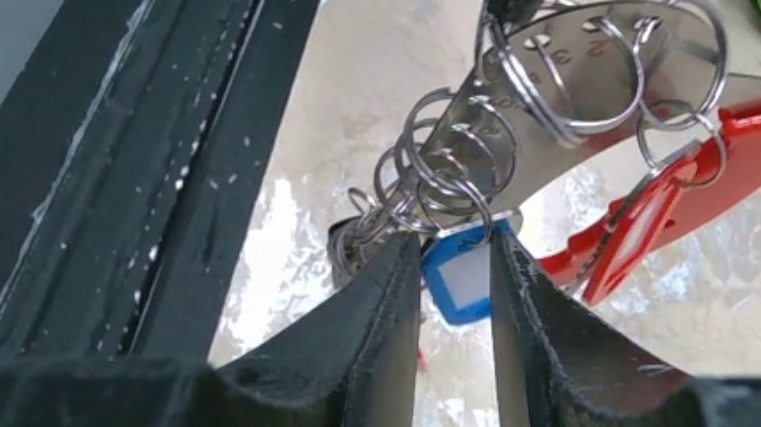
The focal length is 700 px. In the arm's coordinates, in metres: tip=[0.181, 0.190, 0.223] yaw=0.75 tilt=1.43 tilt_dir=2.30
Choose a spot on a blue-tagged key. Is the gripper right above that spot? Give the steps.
Blue-tagged key: pixel (455, 263)
Going straight down, the gripper lands at: (452, 246)
Offset right in the picture ≈ 0.001 m
Offset up in the picture ≈ -0.005 m
Picture right, in the arm's axes = (cos(yaw), sin(yaw)) = (cos(0.75), sin(0.75)) = (0.732, 0.682)
Picture up, in the arm's axes = (-sin(yaw), cos(yaw)) = (-0.682, 0.732)
Move = offset right · picture right + offset up · picture up = 0.001 · (0.732, 0.682) + (-0.005) · (-0.682, 0.732) = (0.004, -0.003) m
Goal = tip + move = (0.181, 0.190) + (0.004, -0.003) = (0.185, 0.187) m
Length of the move = √(0.004² + (-0.003)²) = 0.005 m
Lined up (within 0.02 m)? 0.005 < 0.02, so yes
